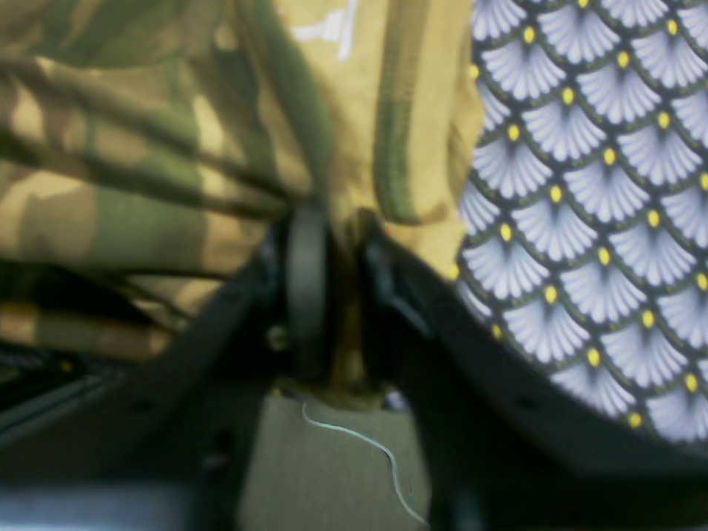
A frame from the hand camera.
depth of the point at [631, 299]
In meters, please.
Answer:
about 0.162 m
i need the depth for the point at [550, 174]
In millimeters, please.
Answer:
about 162 mm
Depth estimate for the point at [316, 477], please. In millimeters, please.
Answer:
about 852 mm
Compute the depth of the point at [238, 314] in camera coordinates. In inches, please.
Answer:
about 3.1 in
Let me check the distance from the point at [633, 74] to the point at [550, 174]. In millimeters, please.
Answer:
about 55 mm
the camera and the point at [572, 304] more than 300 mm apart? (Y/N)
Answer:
N
